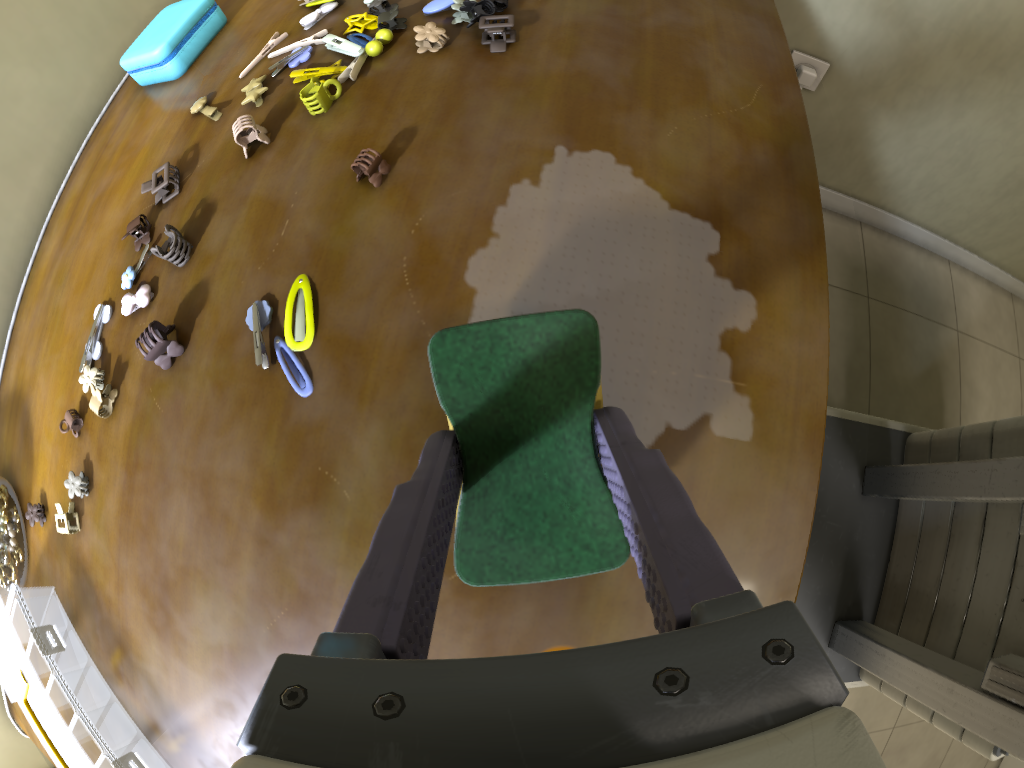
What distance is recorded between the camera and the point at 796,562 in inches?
7.39

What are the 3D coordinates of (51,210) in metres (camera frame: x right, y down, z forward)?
(-0.503, -0.190, 0.287)

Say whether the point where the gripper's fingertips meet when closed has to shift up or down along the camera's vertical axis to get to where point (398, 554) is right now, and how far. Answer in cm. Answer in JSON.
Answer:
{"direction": "down", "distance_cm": 1.8}

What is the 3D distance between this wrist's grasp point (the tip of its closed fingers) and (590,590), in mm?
87

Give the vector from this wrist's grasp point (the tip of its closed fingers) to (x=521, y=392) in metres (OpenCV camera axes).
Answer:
(-0.002, -0.018, -0.007)

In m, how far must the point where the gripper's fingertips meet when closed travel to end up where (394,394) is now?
0.08

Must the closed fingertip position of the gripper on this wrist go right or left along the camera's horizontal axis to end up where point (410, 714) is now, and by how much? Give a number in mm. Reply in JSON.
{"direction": "left", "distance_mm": 19}

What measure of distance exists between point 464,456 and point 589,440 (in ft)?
0.14

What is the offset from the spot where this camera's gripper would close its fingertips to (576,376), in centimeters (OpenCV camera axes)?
(1.7, -2.3, -0.9)

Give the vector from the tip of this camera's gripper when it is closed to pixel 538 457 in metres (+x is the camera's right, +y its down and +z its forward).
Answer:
(0.003, 0.005, -0.011)

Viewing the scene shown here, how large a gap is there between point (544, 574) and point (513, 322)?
0.299ft

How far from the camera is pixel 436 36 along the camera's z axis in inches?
9.91

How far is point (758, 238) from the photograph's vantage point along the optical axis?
0.718ft

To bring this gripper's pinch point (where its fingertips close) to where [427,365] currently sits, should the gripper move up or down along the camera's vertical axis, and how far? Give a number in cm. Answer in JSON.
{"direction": "up", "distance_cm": 3.0}

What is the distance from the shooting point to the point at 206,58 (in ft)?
0.98

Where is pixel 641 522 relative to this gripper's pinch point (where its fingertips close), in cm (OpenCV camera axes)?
(2.3, 1.1, -7.1)

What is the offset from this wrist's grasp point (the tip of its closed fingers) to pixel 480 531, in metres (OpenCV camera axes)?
(-0.017, 0.031, -0.015)

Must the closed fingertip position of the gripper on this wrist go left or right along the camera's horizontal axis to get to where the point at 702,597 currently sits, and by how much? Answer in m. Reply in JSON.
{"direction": "right", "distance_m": 0.028}

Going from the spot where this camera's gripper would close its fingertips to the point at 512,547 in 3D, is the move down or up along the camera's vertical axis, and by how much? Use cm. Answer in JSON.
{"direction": "down", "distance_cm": 3.6}

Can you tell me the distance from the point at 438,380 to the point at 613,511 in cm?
7.7
